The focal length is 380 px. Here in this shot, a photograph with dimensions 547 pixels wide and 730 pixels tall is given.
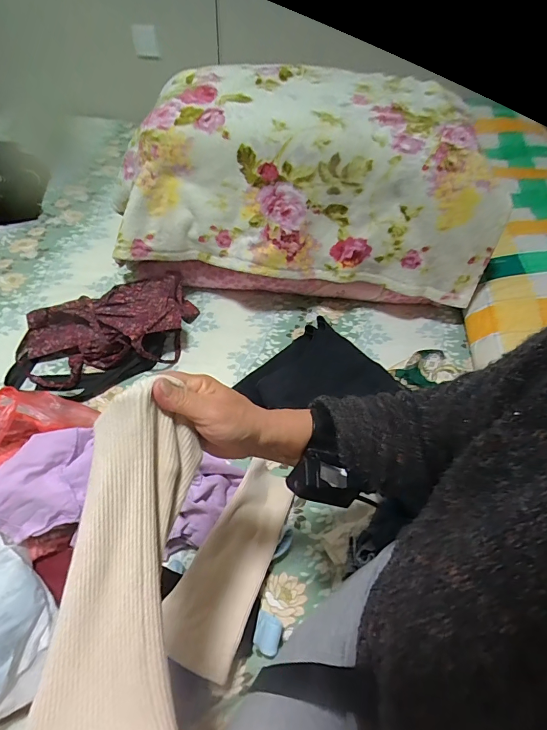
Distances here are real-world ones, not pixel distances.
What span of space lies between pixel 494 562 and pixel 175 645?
390mm

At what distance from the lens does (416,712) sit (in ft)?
0.827

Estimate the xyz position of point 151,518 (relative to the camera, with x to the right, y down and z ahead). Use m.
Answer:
(-0.093, 0.116, 0.292)

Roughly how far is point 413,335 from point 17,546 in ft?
2.597

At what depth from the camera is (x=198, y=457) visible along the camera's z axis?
13.24 inches

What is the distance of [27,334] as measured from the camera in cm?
77.7

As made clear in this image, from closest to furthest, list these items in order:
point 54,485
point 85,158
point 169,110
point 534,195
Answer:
1. point 54,485
2. point 169,110
3. point 534,195
4. point 85,158

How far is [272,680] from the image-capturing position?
0.428 meters

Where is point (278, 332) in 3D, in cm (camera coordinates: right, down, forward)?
(1.1, -7.1, 84.5)

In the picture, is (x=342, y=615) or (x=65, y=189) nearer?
(x=342, y=615)

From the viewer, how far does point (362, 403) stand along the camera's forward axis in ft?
1.288

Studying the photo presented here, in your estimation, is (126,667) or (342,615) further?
(342,615)

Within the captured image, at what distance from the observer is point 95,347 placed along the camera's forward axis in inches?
29.16

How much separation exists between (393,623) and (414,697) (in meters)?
0.041

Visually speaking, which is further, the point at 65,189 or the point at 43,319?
the point at 65,189

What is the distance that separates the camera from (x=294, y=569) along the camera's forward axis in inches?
22.12

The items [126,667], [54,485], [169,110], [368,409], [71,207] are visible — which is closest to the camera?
[126,667]

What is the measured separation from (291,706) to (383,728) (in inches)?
6.65

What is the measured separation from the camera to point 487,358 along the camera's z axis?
0.756 metres

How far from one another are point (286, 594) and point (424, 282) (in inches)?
24.84

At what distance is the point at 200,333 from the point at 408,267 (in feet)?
1.495

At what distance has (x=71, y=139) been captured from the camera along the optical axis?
1.200 m

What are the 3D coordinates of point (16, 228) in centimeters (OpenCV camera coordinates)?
(-67.4, -35.8, 100.7)
